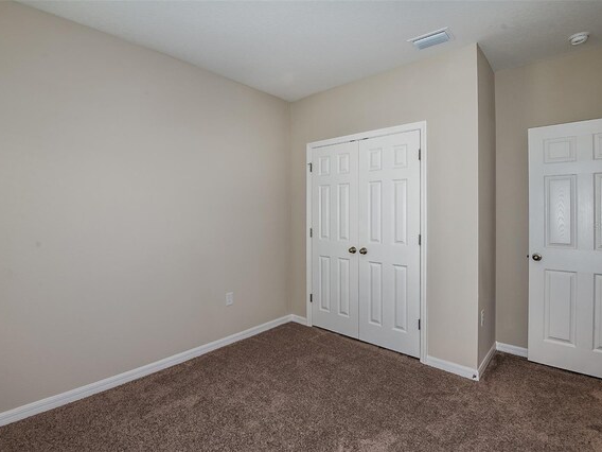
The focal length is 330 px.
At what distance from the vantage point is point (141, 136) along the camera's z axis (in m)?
2.60

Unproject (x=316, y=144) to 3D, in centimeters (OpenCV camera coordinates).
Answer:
(17, -89, 366)

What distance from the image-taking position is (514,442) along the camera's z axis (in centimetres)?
189

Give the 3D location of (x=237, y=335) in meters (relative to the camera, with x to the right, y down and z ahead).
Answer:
(-0.64, 1.11, 3.35)

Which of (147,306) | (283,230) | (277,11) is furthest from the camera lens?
(283,230)

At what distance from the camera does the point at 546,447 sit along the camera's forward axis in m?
1.86

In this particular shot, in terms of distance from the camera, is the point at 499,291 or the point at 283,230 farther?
the point at 283,230

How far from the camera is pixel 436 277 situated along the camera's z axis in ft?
9.39

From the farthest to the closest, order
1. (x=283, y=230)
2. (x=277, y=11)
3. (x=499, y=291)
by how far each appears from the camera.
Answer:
(x=283, y=230) → (x=499, y=291) → (x=277, y=11)

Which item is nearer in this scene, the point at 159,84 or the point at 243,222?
the point at 159,84

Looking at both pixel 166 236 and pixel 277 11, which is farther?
pixel 166 236

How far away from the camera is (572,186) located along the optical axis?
2.73 meters

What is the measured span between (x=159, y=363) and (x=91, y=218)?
1297 millimetres

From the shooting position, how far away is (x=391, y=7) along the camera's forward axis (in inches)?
85.1

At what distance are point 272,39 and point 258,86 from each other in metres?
0.96

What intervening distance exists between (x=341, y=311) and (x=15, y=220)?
9.29 feet

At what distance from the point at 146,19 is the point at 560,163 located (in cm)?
334

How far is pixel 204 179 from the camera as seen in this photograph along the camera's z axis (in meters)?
3.05

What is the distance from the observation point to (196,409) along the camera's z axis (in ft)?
7.16

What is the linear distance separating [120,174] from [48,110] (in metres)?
0.58

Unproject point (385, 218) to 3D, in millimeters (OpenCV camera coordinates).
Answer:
(790, -75, 3145)

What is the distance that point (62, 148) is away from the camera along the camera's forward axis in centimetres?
221

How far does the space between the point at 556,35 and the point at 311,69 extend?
1883 millimetres
